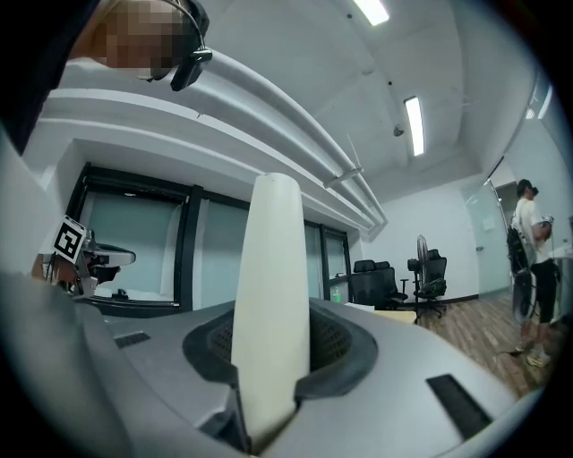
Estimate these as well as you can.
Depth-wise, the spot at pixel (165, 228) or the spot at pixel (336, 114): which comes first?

The spot at pixel (165, 228)

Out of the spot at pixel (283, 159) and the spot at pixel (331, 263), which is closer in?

The spot at pixel (283, 159)

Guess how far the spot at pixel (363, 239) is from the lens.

~2.52 m

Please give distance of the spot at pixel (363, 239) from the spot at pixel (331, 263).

~1.03 m

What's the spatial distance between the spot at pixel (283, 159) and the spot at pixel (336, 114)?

~1.40 m

